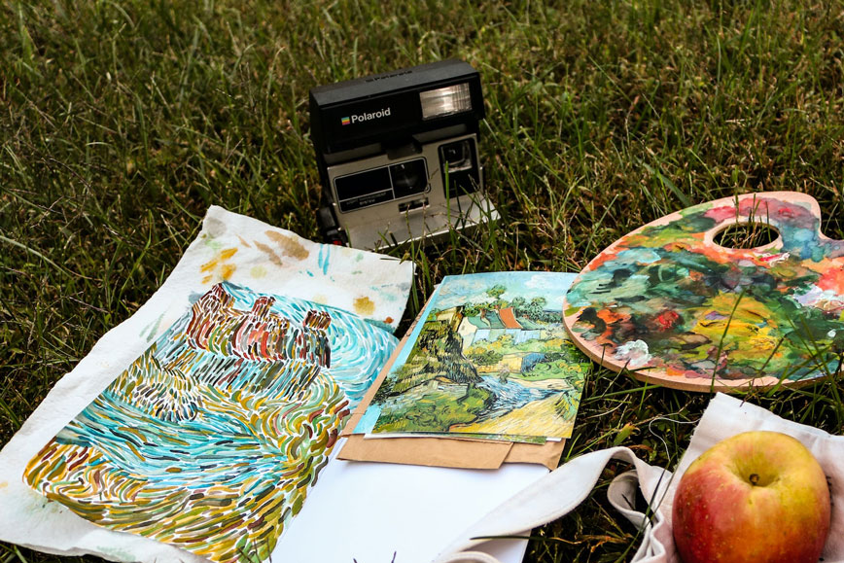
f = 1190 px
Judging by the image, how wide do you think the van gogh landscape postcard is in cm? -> 11.8 centimetres
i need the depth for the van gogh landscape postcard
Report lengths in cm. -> 79.0 centimetres
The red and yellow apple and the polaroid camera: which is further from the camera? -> the polaroid camera
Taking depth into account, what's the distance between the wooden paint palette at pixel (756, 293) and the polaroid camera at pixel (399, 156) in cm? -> 28.0 centimetres
